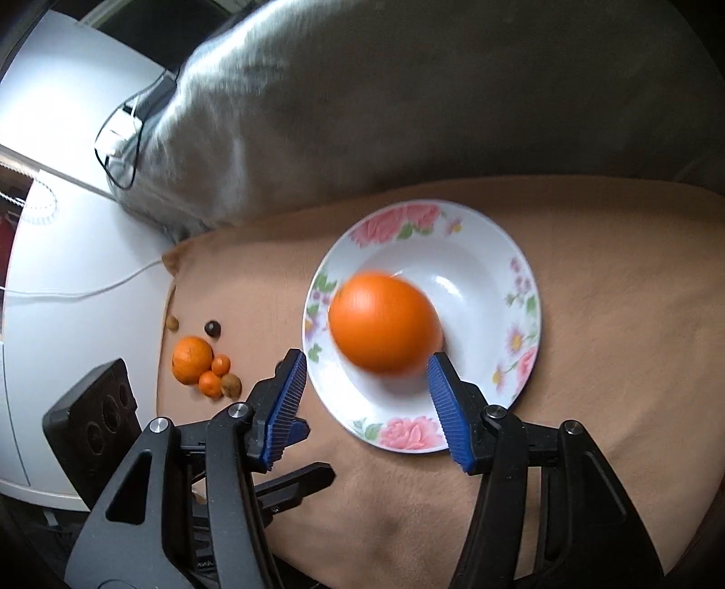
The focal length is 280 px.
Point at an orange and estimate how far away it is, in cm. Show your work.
Location: (384, 321)
Opposite edges: (352, 364), (416, 287)
Size in pixels = √((416 - 352)² + (364 - 287)²) = 100 px
True size ≈ 5.9 cm
Depth = focal length × true size / size in pixels = 280 × 5.9 / 100 = 16.5 cm
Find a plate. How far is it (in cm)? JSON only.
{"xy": [480, 290], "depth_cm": 18.1}
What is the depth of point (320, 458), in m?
0.223
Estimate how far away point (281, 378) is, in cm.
9.3
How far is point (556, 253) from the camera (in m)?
0.161
